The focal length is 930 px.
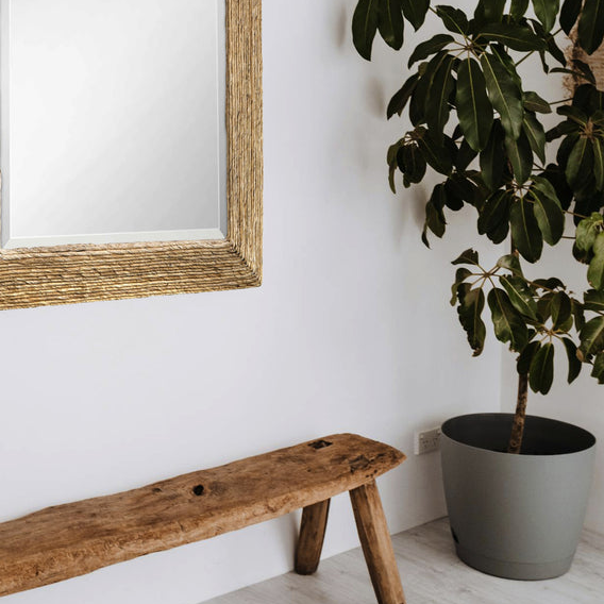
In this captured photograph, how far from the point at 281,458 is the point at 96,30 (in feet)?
3.90

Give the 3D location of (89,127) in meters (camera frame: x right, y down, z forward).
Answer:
(-0.50, -0.41, 2.15)

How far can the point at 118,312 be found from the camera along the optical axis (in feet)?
7.53

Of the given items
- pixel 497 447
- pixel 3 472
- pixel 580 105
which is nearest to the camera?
pixel 3 472

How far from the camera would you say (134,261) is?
2268mm

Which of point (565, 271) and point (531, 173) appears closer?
point (531, 173)

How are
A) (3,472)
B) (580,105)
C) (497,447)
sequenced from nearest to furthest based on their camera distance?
(3,472), (580,105), (497,447)

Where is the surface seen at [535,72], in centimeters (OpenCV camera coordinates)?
(78, -77, 310)

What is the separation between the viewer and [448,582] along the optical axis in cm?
273

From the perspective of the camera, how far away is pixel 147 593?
244 cm

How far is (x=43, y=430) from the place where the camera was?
219cm

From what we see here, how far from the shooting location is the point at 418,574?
9.08 feet

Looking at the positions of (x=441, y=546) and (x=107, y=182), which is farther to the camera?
(x=441, y=546)

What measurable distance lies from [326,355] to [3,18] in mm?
1332

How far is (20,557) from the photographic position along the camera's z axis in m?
1.85

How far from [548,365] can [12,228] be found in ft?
4.65

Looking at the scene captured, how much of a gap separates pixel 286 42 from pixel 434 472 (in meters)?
1.51

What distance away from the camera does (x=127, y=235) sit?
7.39 ft

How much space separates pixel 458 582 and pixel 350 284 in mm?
891

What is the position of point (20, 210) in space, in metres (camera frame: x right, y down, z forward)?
(-0.64, -0.21, 2.07)

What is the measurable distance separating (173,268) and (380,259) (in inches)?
30.5

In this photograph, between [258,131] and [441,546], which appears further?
[441,546]

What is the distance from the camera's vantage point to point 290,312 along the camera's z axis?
2.67 meters
